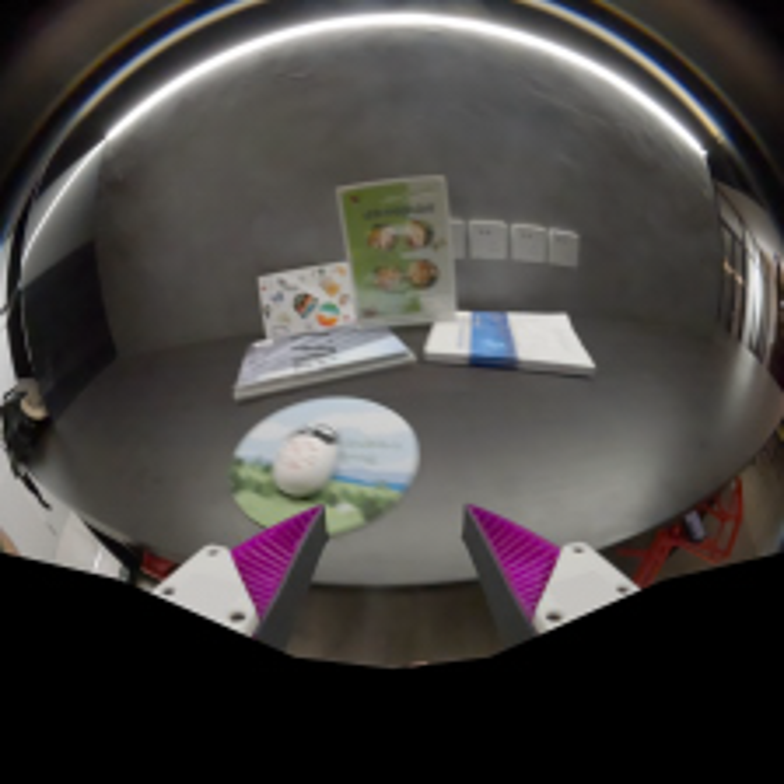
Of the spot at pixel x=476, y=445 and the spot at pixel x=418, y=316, the spot at pixel x=476, y=445 is lower.
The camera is 24 cm above the table.
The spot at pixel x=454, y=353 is 2 cm above the table.
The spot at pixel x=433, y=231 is 22 cm above the table.
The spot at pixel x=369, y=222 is 24 cm above the table.
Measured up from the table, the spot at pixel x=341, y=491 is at 0 cm.
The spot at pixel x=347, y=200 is 29 cm above the table.
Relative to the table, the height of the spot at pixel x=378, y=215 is 25 cm.
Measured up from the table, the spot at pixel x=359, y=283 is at 11 cm.
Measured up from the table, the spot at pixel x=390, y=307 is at 6 cm.
